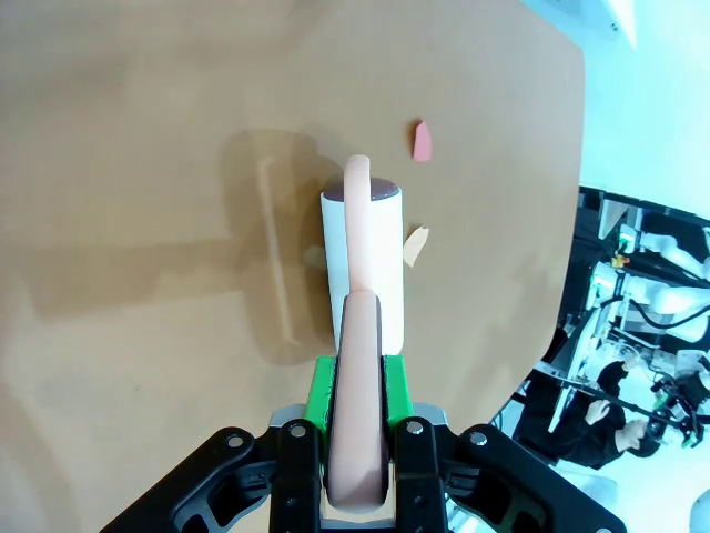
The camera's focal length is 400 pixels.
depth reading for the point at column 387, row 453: 10.8 cm
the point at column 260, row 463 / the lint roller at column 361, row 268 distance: 9.4 cm
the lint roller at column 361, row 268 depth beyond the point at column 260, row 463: 7.5 cm
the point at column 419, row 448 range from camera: 9.4 cm
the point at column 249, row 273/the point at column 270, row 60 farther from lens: the point at column 249, row 273
